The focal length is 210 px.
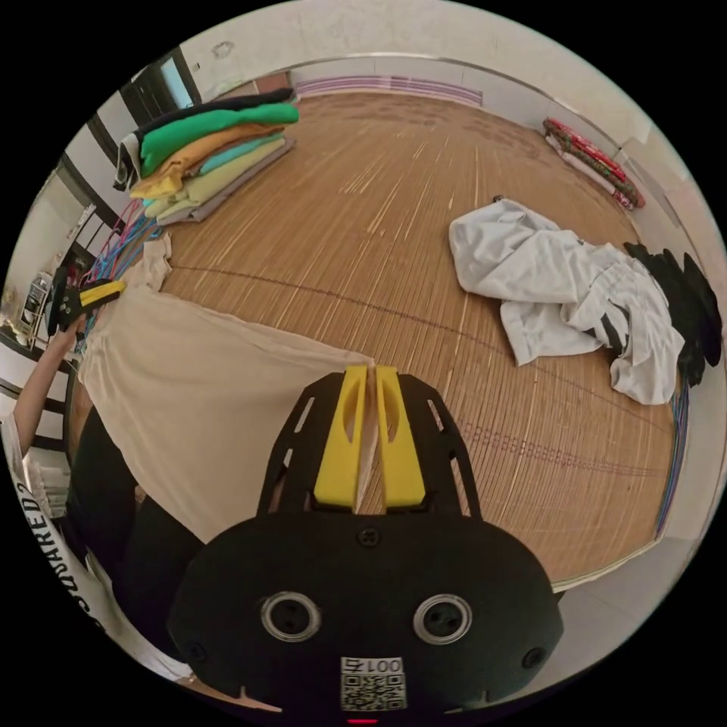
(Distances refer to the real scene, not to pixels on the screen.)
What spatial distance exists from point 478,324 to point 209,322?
0.295 m

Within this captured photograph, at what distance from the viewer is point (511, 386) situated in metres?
0.181

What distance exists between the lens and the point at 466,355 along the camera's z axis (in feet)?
0.622

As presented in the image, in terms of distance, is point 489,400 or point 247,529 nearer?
point 247,529

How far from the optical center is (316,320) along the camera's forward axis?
0.665 ft

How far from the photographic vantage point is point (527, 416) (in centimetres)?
17.4

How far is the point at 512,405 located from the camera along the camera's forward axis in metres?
0.178

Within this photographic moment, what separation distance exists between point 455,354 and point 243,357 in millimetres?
206

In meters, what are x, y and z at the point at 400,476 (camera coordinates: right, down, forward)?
(0.012, 0.035, 0.064)

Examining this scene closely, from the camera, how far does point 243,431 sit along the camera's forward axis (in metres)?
0.173

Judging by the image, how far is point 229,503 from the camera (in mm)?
154

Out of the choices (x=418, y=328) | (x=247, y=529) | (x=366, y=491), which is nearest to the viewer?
(x=247, y=529)

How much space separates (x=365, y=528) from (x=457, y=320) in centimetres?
19.9

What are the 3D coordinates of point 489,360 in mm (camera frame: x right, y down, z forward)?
(123, -9, 188)

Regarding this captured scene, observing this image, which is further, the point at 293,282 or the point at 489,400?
the point at 293,282

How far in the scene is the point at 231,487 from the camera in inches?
6.25

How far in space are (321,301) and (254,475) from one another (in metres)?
0.179

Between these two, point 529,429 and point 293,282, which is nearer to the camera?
point 529,429

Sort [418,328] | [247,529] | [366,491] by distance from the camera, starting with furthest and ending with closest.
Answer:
[418,328] → [366,491] → [247,529]

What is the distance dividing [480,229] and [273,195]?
1.077 feet

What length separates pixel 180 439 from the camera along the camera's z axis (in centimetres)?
16.9

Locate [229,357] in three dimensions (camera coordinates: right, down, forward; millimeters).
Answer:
(-138, -12, 191)

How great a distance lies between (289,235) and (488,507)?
1.256 feet
